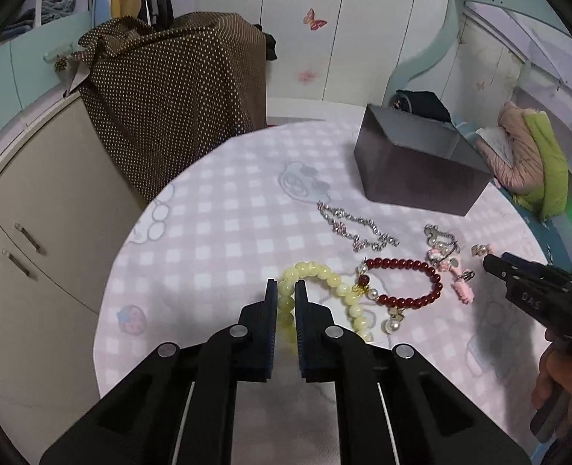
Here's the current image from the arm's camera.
### Distance from camera: which is greater, pixel 104,227 or pixel 125,325?
pixel 104,227

### Work out how far pixel 438,94 is from the camera's viewpoint.
41.5 inches

### Estimate the distance from the camera to pixel 289,61.
39.1 inches

### Work out how far pixel 363,295 is from the camera's viewpoint.
6.1 inches

### is pixel 316,107 nearer to camera compared to pixel 218,85
Return a boolean.
false

### Give me the direct distance from pixel 316,107 to pixel 363,295.
46.4 inches

